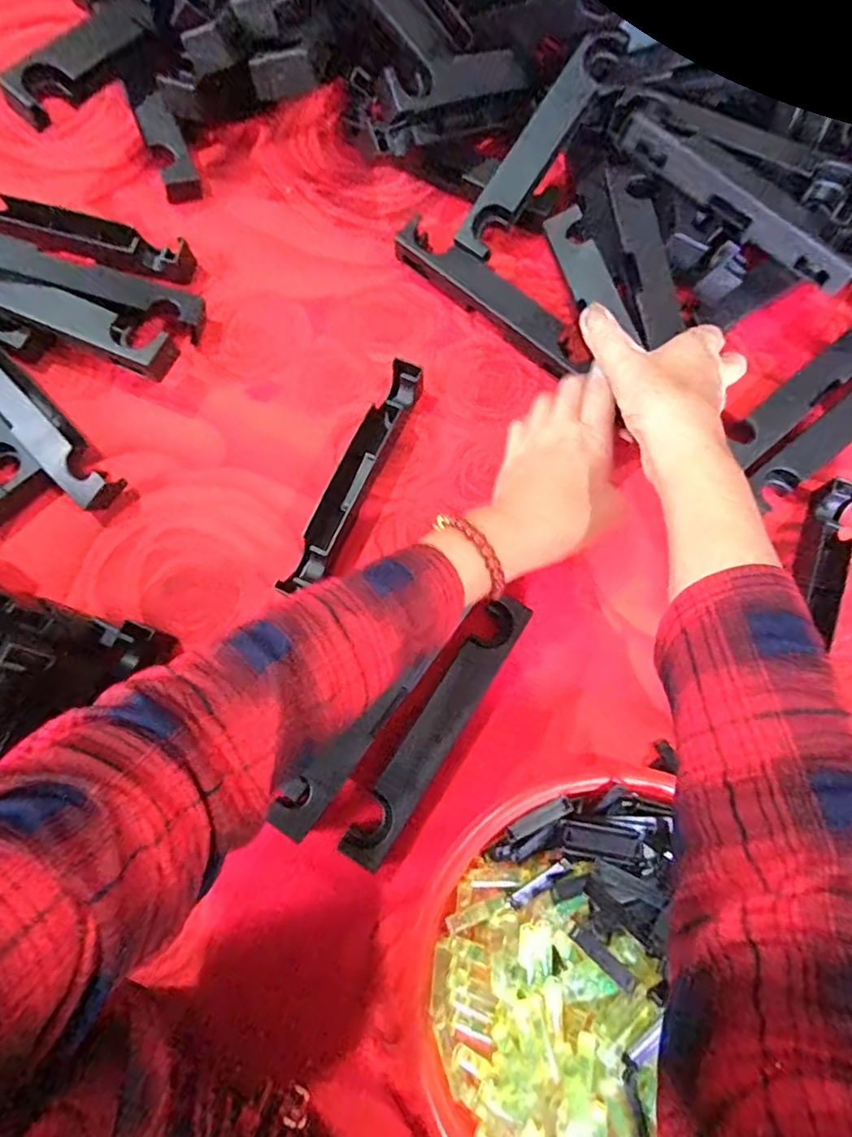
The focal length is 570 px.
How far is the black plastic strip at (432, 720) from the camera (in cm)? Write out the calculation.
Endpoints: (516, 601), (354, 861)
Actual size: about 20.7 cm
Apparent size = sqrt((516 - 354)^2 + (861 - 601)^2) = 306 px
Depth = focal length * actual size / apparent size = 570 * 20.7 / 306 = 38.6 cm
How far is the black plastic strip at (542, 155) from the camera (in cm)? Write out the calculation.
Endpoints: (615, 30), (467, 252)
Actual size: about 21.7 cm
Apparent size = sqrt((615 - 467)^2 + (252 - 30)^2) = 267 px
Depth = focal length * actual size / apparent size = 570 * 21.7 / 267 = 46.3 cm
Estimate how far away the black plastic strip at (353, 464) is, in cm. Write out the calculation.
Endpoints: (413, 364), (295, 591)
Actual size: about 19.0 cm
Apparent size = sqrt((413 - 295)^2 + (591 - 364)^2) = 256 px
Depth = focal length * actual size / apparent size = 570 * 19.0 / 256 = 42.3 cm
